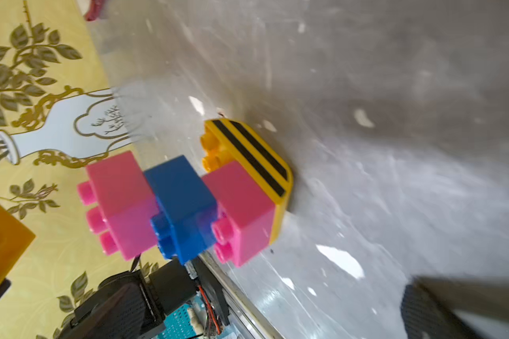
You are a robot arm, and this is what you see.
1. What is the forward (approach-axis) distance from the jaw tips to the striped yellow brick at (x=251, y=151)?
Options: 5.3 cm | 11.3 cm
5.3 cm
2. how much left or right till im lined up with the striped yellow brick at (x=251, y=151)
Left: 0.9 cm
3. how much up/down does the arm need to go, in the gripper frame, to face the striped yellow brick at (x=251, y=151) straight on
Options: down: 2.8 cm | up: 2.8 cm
up: 2.8 cm
